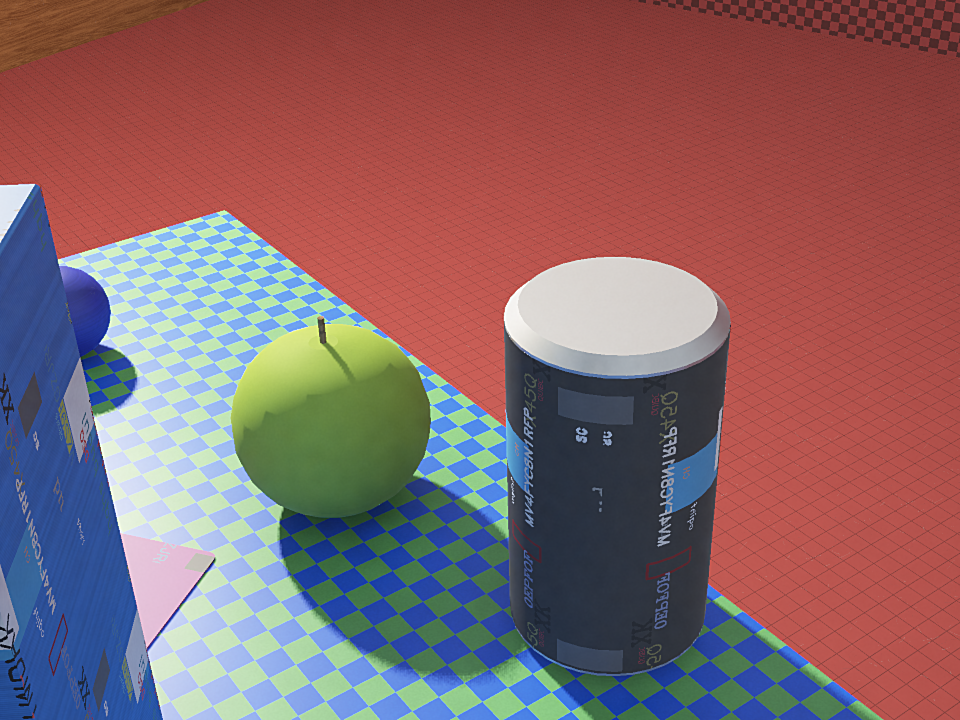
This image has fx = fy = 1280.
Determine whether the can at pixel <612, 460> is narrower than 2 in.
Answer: no
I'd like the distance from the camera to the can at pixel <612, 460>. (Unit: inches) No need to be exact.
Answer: approx. 14 in
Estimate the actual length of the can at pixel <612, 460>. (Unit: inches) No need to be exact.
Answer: approx. 5 in
